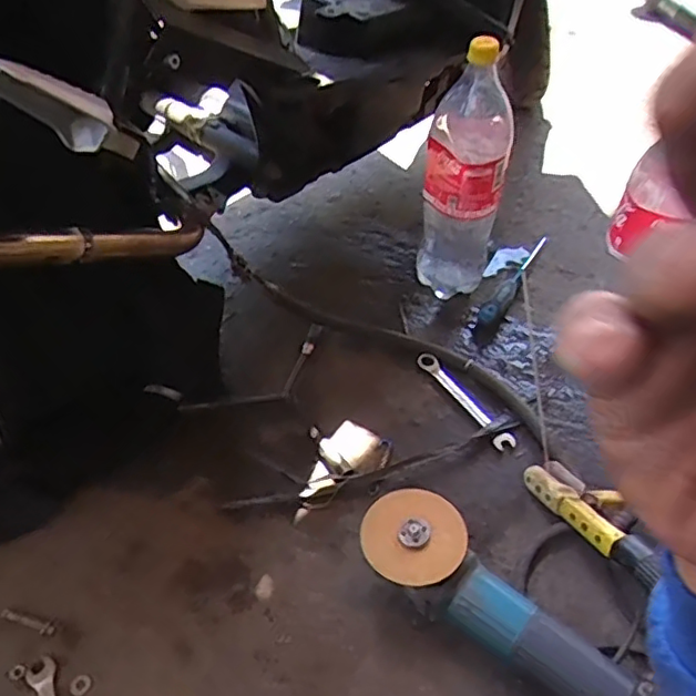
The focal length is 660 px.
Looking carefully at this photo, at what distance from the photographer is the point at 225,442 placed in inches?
29.88

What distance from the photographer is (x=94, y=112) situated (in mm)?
427

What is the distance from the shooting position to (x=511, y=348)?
87.3cm

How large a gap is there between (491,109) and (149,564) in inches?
24.34

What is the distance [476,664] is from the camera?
591 mm

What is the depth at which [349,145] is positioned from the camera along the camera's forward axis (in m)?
0.785

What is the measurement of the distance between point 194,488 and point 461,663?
0.324 meters

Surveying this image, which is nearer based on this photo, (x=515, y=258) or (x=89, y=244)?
(x=89, y=244)

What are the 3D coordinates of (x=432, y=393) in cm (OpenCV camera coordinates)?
(10.6, 5.7, 82.6)

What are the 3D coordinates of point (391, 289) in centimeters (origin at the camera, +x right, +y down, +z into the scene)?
(6.2, -8.2, 93.3)

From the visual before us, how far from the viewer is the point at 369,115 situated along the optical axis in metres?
0.776

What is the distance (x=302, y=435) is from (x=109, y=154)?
406 millimetres

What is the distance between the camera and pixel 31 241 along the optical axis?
1.614 ft

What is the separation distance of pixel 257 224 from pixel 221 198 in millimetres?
255

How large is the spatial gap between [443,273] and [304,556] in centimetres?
44.4

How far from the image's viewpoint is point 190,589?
65.4 cm

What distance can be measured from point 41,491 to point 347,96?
0.516 m

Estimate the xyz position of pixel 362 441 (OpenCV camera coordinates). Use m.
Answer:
(0.017, 0.108, 0.766)

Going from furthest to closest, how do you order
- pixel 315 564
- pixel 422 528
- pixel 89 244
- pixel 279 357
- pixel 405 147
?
pixel 405 147 > pixel 279 357 > pixel 315 564 > pixel 422 528 > pixel 89 244

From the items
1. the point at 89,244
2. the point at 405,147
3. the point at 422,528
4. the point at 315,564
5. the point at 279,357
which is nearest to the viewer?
the point at 89,244

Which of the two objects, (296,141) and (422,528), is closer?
(422,528)

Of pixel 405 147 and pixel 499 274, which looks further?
pixel 405 147

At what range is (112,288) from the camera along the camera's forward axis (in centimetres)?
63.3
